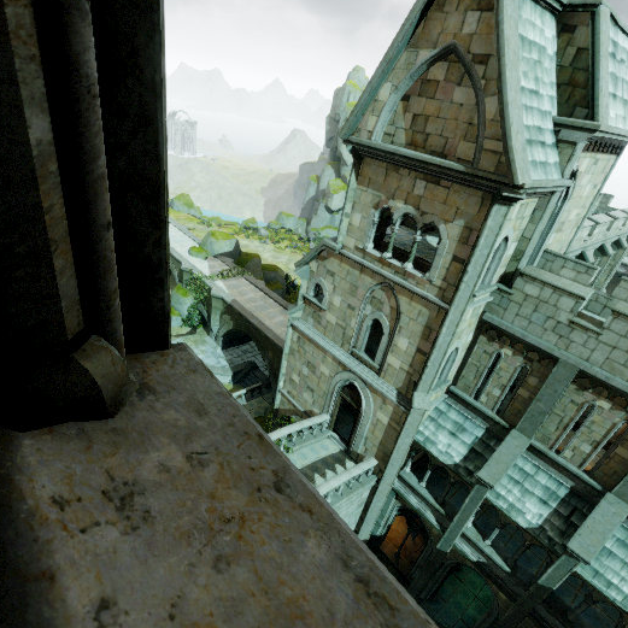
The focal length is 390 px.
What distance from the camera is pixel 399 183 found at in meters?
13.7

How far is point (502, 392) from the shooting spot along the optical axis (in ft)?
49.9

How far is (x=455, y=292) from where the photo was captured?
13.0m

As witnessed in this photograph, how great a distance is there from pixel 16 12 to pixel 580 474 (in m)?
17.2

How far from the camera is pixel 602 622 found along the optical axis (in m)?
14.9

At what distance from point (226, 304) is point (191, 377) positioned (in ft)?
94.7

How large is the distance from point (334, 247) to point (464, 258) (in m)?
5.42

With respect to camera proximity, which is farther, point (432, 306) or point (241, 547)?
point (432, 306)

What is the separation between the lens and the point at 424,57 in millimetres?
11856

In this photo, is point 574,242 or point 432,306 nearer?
point 432,306

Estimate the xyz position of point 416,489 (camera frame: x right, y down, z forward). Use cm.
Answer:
(460, 800, 1748)

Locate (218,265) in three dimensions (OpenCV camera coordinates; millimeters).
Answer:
(-8661, -4302, 34492)

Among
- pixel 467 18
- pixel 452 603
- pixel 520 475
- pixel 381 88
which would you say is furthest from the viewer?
pixel 452 603

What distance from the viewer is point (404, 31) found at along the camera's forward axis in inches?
464

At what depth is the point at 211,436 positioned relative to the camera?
109 cm

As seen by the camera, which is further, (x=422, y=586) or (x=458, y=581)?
(x=458, y=581)

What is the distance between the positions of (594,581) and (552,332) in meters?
8.17

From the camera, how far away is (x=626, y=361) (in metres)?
12.0

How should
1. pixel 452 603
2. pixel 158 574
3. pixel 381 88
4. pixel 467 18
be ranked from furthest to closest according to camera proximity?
pixel 452 603 > pixel 381 88 > pixel 467 18 > pixel 158 574

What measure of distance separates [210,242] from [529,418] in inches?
1161

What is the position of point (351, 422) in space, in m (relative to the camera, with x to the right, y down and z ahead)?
(1.92, 5.74, 20.25)

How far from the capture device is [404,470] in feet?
59.4

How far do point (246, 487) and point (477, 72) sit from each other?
12924 millimetres
